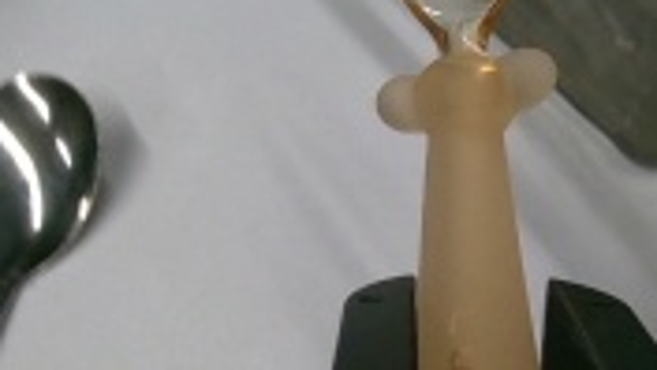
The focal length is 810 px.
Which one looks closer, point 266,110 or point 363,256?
point 363,256

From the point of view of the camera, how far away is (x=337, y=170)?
204 millimetres

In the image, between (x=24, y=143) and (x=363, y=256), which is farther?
(x=24, y=143)

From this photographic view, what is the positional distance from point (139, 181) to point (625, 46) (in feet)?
0.401

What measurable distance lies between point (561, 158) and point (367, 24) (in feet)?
0.232

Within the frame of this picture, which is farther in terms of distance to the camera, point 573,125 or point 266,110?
point 266,110

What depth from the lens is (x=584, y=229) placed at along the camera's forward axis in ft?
0.589

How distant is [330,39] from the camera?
0.761ft

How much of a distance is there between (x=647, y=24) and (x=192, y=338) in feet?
0.383

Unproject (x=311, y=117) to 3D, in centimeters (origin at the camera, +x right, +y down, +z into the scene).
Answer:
(-0.4, -1.7, 21.6)

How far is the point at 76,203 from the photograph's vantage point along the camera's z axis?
20.4 centimetres

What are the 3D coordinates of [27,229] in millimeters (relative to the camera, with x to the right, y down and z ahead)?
(-72, 11, 203)

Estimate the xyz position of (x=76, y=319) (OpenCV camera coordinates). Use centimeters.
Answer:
(-5.8, 3.2, 19.2)

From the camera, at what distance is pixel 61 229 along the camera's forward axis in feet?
0.667

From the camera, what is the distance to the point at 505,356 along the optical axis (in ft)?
0.293

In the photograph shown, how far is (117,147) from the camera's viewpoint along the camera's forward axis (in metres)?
0.223

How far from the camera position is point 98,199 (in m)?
0.213

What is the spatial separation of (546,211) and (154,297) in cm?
9.3

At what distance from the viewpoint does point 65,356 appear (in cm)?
18.7

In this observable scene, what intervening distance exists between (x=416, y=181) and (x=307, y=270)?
0.113 feet

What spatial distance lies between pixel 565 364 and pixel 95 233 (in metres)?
0.147
